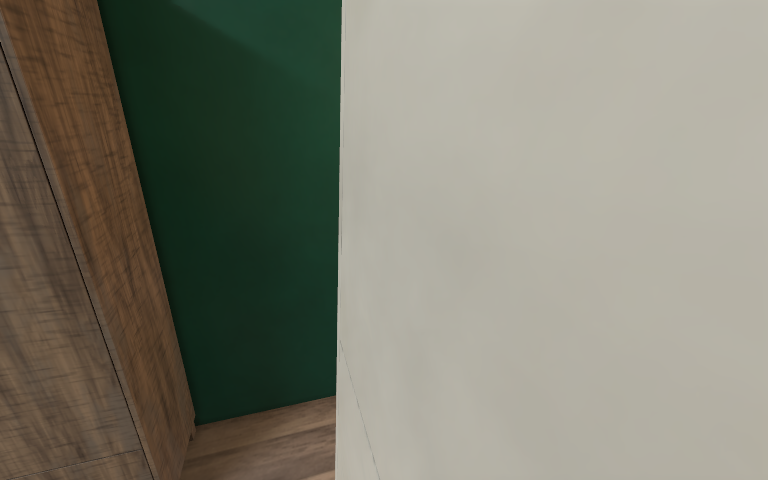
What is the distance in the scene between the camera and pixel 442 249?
141 mm

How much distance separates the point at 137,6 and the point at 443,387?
55.57 inches

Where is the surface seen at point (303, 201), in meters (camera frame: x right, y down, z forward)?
(-0.359, -0.172, 1.386)

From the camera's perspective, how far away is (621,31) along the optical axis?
0.06 m

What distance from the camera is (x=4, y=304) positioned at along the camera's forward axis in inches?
30.95

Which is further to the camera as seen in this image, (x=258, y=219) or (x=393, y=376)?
(x=258, y=219)

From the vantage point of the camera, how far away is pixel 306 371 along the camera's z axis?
5.814 feet

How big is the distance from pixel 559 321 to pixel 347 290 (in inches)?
11.44

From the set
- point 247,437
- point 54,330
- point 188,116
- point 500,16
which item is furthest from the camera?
point 247,437

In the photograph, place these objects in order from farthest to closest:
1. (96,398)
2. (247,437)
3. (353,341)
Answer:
(247,437) > (96,398) > (353,341)

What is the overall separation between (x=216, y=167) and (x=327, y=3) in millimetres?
739

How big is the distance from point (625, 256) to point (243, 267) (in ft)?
5.00

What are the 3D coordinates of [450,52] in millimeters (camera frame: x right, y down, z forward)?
(27, -75, 125)

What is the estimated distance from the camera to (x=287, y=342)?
1654mm

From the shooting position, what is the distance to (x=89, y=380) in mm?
931

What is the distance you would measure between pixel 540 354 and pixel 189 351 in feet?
5.87

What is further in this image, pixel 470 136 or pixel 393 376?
pixel 393 376

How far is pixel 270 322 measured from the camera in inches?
61.97

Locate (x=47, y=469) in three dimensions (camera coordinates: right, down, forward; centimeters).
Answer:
(-108.4, 73.9, 100.1)

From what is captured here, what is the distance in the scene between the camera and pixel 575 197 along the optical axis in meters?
0.08

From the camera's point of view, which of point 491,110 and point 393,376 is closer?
point 491,110

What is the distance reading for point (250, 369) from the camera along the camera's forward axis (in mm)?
1647

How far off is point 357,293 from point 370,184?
0.12 meters
